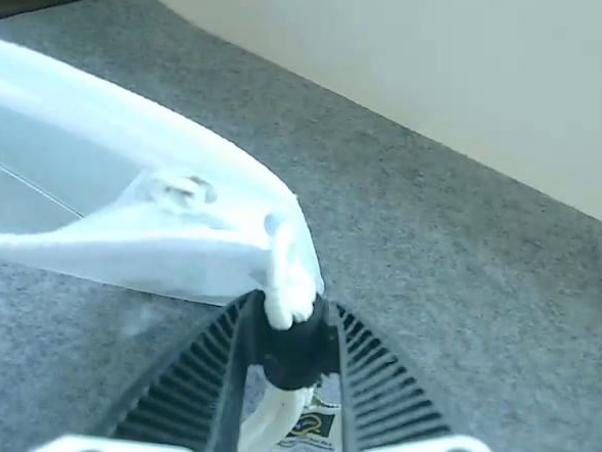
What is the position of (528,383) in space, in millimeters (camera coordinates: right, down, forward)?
(135, 94, 272)

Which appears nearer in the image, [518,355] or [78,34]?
[518,355]

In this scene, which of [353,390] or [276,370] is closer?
[353,390]

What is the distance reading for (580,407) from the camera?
26.5 centimetres

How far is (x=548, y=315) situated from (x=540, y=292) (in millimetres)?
19

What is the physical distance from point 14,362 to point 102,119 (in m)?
0.205

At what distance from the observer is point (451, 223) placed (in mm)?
361

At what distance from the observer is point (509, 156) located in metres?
0.402

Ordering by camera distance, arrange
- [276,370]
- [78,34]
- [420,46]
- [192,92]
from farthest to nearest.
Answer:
[78,34] → [192,92] → [420,46] → [276,370]

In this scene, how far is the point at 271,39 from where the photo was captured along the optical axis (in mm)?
513

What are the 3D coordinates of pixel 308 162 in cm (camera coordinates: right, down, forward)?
(0.6, -5.6, 39.9)

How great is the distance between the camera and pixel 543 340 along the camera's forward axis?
294 mm

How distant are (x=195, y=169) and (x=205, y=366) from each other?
47 millimetres

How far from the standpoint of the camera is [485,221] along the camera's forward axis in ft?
1.202

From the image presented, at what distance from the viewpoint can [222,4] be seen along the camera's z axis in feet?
1.747

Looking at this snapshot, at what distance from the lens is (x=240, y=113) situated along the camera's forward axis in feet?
1.449

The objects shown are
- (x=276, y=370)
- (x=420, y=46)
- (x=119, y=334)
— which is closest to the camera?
(x=276, y=370)

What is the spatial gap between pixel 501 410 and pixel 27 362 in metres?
0.263

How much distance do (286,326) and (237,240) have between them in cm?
2.4

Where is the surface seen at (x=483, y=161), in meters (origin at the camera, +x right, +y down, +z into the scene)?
(0.168, -0.060, 0.419)

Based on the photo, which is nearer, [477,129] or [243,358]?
[243,358]

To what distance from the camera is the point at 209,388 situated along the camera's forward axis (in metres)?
0.089

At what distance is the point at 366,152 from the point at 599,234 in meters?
0.203
